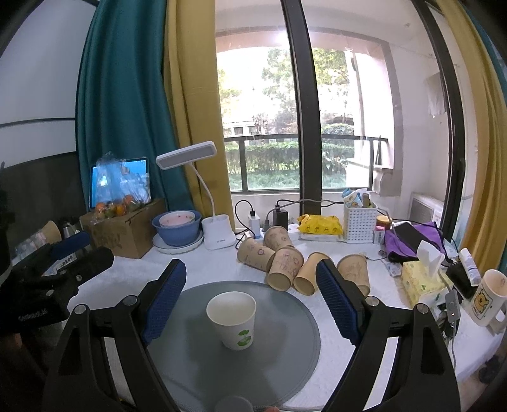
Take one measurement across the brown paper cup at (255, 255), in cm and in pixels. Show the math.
Actual size ≈ 6.0 cm
Endpoints: (251, 266), (261, 243)
Size in pixels = √((261 − 251)² + (266 − 243)²) = 25 px
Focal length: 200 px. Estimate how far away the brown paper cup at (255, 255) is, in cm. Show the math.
Depth = focal length × actual size / size in pixels = 200 × 6.0 / 25 = 48.0 cm
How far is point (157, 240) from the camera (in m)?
0.595
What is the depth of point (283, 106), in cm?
177.5
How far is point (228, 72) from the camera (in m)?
1.674
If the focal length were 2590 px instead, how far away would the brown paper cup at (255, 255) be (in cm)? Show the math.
Depth = focal length × actual size / size in pixels = 2590 × 6.0 / 25 = 621.6 cm
